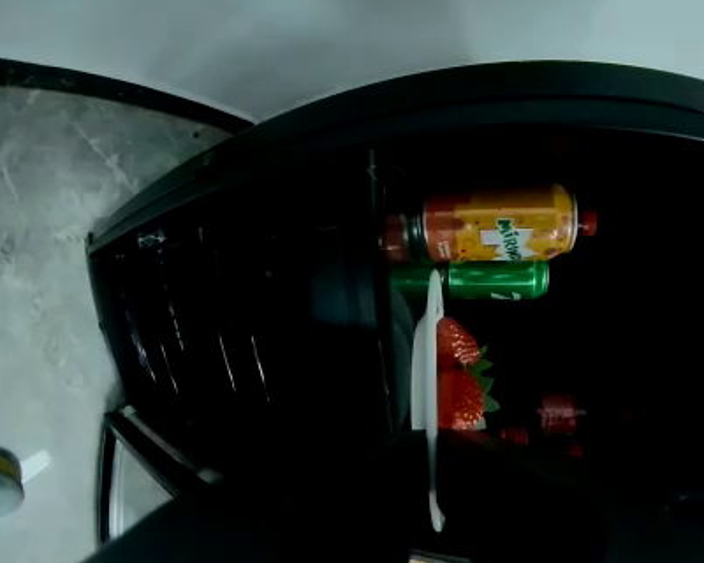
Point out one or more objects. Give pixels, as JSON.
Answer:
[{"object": "green can", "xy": [490, 280]}, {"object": "orange can", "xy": [500, 224]}, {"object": "fridge", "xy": [701, 178]}]

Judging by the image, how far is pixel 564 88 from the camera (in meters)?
0.065

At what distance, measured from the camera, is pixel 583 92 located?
0.202 ft

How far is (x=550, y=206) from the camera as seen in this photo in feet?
0.402

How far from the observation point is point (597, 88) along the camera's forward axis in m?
0.058

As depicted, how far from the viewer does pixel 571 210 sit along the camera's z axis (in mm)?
120

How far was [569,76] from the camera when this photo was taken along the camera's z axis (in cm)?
6.2

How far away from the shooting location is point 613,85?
0.179ft

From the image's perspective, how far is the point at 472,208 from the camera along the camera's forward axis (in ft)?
0.473
